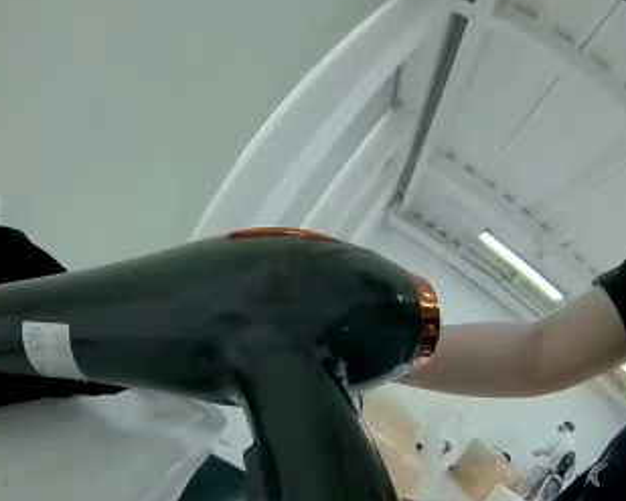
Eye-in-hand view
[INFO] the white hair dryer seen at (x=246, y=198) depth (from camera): not in the image
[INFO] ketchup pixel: not in view
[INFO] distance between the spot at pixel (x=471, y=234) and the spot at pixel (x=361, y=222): 1.78 m
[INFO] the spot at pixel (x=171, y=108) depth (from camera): 0.85 m
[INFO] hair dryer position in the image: (x=209, y=315)
